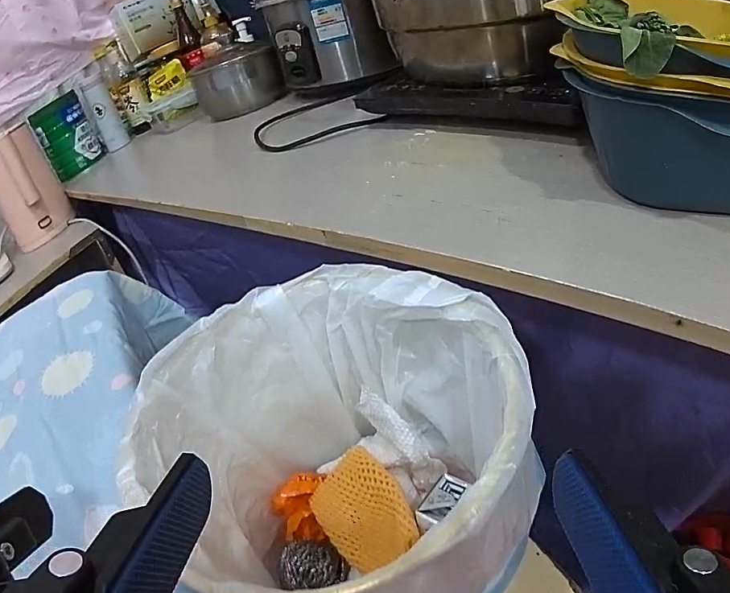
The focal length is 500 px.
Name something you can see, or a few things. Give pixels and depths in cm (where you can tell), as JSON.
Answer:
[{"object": "steel scourer", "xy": [309, 566], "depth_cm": 34.5}, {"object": "orange foam net", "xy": [364, 513]}, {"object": "small printed carton", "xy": [444, 497]}, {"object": "white paper towel", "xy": [392, 429], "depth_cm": 38.0}]

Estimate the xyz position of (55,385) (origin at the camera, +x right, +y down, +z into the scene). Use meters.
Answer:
(-0.294, 0.079, 0.402)

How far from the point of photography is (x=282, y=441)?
1.381 ft

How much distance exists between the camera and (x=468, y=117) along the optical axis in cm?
55.0

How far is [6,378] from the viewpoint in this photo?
42.5 centimetres

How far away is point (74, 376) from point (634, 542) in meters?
0.468

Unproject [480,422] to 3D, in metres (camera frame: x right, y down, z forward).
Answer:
(0.075, 0.082, 0.314)

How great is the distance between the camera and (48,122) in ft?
2.875

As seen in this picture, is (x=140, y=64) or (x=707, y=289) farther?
(x=140, y=64)

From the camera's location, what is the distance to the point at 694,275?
261mm

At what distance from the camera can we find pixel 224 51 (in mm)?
820

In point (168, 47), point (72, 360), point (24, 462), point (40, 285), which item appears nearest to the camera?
point (24, 462)

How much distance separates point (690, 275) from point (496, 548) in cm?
20.0

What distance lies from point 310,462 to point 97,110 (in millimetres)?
948

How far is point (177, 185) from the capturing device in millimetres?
636

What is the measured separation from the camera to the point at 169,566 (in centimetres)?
8.0

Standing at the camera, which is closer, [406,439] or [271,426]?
[406,439]

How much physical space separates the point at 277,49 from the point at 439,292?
630mm
